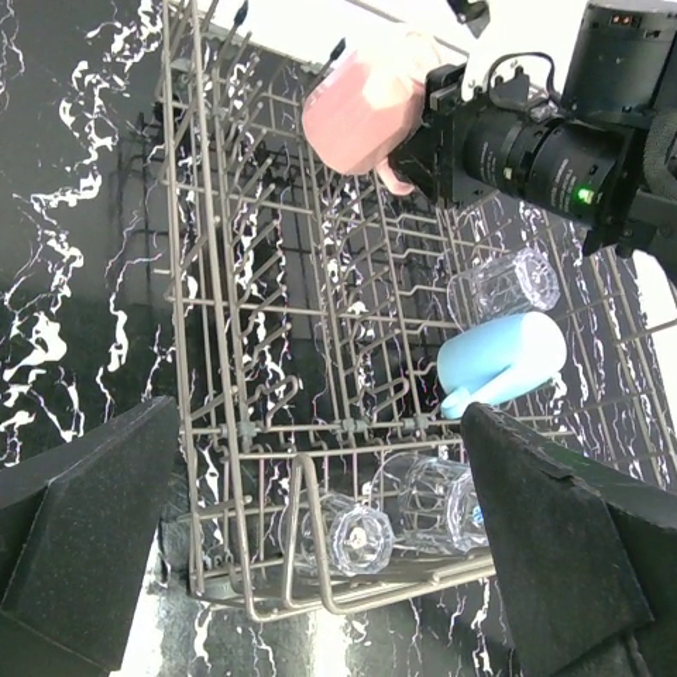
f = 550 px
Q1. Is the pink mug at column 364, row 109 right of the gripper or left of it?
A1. Right, that's it.

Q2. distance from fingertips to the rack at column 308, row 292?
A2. It's 42.5 cm.

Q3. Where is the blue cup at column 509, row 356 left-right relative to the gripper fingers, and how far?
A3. Around 16.5 cm right.

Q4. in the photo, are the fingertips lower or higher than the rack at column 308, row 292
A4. In the photo, the fingertips appear lower than the rack at column 308, row 292.

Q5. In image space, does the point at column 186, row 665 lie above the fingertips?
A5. No.

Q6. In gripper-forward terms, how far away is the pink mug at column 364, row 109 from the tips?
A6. 32.9 cm ahead.

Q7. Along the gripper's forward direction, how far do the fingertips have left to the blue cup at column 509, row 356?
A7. 23.2 cm more.

